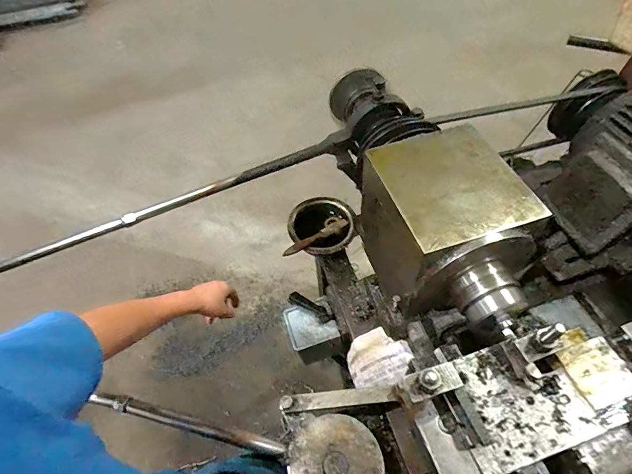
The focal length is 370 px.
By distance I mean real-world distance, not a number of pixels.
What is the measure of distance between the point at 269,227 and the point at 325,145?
3.676 ft

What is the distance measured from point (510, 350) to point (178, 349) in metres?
1.269

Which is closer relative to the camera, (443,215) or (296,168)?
(443,215)

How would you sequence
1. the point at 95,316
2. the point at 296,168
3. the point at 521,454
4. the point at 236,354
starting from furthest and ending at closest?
the point at 296,168, the point at 236,354, the point at 95,316, the point at 521,454

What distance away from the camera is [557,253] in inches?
24.54

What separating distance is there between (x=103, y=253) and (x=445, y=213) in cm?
157.2

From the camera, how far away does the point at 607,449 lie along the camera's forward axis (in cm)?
41.1

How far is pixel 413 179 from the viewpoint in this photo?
44.9cm

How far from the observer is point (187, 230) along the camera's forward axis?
5.554 ft

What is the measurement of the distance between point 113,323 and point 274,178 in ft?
3.897

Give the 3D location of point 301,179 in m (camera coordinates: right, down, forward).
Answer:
(-0.064, -0.252, 1.635)

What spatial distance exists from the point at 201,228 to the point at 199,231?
0.067 ft

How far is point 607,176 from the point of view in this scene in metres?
0.511

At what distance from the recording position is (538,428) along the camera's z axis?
1.237 feet

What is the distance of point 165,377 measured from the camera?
1.323 m

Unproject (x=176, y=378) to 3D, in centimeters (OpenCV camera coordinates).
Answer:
(-49.4, 50.2, 131.7)

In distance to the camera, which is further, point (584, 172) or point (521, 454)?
point (584, 172)

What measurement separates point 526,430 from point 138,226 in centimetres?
160.5

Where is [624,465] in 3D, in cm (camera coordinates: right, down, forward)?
(33.3, 24.6, 40.0)

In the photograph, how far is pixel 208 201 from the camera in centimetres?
162.3

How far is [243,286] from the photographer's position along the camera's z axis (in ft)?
5.090

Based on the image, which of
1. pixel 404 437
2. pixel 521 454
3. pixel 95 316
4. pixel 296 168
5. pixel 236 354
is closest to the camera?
pixel 521 454

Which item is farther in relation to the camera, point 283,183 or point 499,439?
point 283,183
